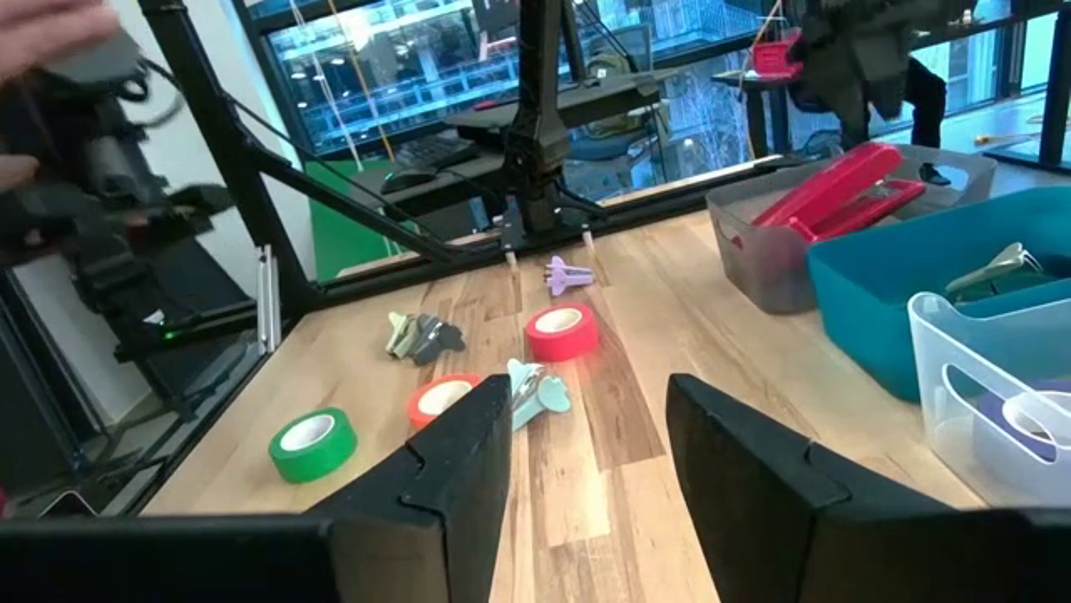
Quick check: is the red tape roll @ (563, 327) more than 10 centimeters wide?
no
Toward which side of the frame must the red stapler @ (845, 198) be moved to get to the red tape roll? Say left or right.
left
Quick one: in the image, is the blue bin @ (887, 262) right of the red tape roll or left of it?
right
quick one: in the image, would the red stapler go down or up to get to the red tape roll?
down
